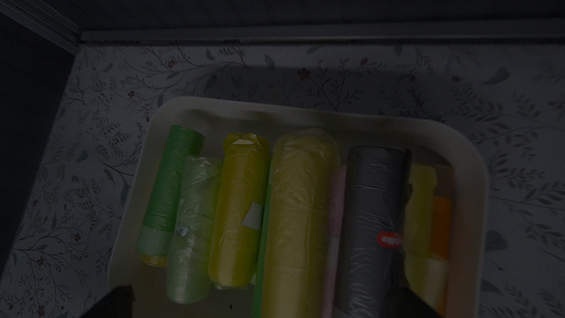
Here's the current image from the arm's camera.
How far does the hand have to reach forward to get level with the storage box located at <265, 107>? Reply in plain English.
It's 22.6 cm.
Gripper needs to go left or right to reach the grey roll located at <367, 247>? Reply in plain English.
For the grey roll located at <367, 247>, it's right.
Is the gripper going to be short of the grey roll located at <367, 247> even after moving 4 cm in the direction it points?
Yep
